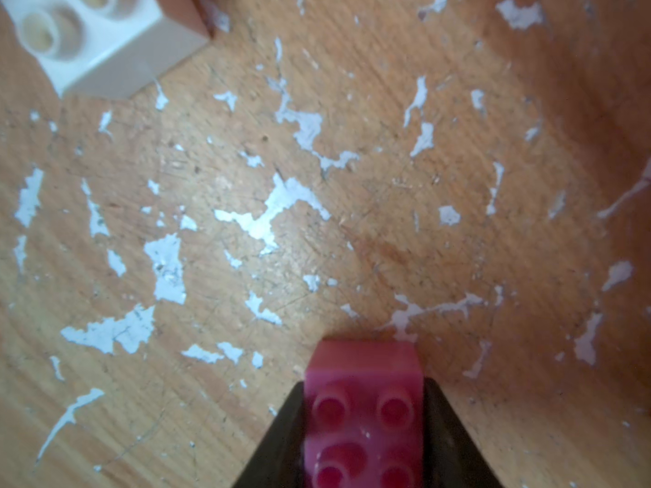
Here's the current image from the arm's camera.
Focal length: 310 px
Reading this photo right to left, which comes first, the dark pink brick at pixel (364, 419) or the white brick at pixel (95, 24)?
Options: the white brick | the dark pink brick
the dark pink brick
Coming at the dark pink brick at pixel (364, 419) from the side opposite the white brick at pixel (95, 24): is that the left or right in the camera image?
Options: left | right
right
Ranking the objects by how close they appear to the image's bottom edge, closest first, does the dark pink brick at pixel (364, 419) rank above the white brick at pixel (95, 24)?
Options: yes | no
yes
For a loop over y counting up from 0 in top-left-origin pixel coordinates, which is reached first, the dark pink brick at pixel (364, 419) or the white brick at pixel (95, 24)?
Options: the white brick | the dark pink brick
the white brick
